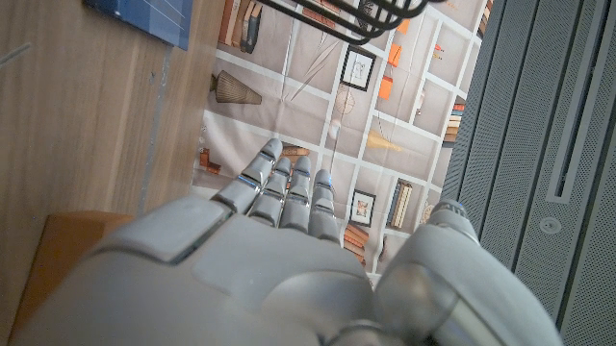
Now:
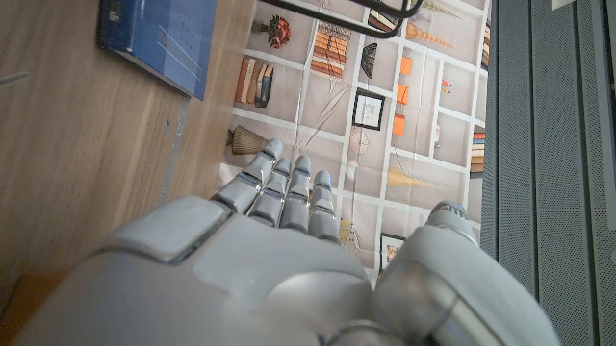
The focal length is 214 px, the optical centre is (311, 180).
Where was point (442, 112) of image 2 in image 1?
[429, 79]
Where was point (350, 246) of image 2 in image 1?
hidden
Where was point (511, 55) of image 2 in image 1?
[515, 18]
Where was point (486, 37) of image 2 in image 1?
[490, 2]
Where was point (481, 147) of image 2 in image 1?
[458, 119]
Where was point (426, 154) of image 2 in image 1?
[407, 120]
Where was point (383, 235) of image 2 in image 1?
[356, 192]
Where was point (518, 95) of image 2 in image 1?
[509, 65]
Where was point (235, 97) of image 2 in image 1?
[219, 38]
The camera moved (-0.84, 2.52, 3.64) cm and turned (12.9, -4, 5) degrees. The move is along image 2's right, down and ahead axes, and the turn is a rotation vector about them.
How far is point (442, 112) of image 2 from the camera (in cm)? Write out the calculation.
Same point in image 1: (429, 79)
Lens distortion: small, but non-square pixels can throw off triangulation
Depth by eye ≈ 73.0 cm
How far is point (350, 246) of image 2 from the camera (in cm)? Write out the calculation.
Same point in image 1: hidden, so can't triangulate
Depth by eye ≈ 63.0 cm
